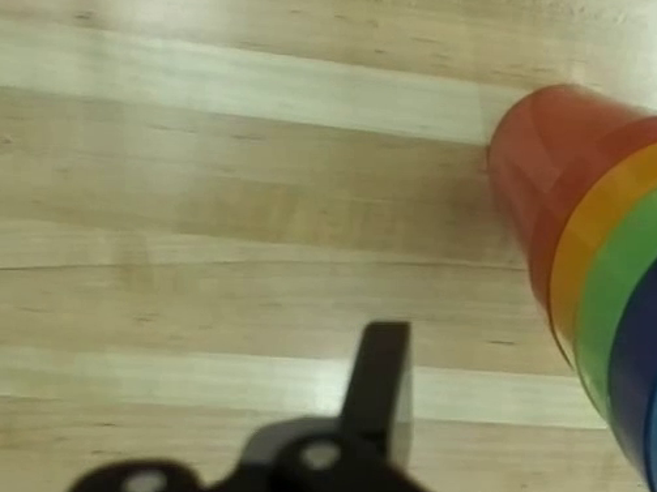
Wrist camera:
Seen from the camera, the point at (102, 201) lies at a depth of 409 millimeters.
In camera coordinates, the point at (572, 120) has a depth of 320 millimeters.
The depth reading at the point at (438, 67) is 393 millimeters.
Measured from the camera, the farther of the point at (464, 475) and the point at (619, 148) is the point at (464, 475).
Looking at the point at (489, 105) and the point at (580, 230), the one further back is the point at (489, 105).
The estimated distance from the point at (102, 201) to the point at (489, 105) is 162 millimeters.
